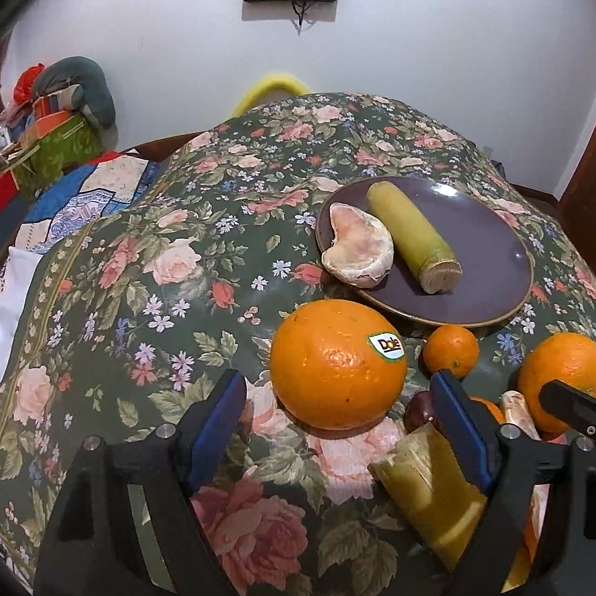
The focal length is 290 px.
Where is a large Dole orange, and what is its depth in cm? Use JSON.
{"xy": [336, 363], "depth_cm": 11.1}
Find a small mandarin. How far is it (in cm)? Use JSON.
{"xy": [450, 352], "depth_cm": 14.8}
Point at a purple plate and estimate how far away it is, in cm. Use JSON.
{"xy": [487, 259], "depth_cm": 23.1}
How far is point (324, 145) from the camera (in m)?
0.42
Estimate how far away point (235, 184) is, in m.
0.34
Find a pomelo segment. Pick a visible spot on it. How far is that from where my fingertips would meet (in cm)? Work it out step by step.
Where the fingertips would meet: at (338, 372), depth ≈ 13.1 cm
Pomelo segment: at (359, 252), depth ≈ 18.8 cm
Forward = object depth - fingertip depth = 18.8 - 13.1 = 5.7 cm
Right of the fingertips ≈ 1.4 cm
Down from the fingertips ≈ -6.5 cm
Straight-line distance = √(forward² + right² + down²) = √(5.7² + 1.4² + (-6.5)²) = 8.8 cm
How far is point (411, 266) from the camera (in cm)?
19.7
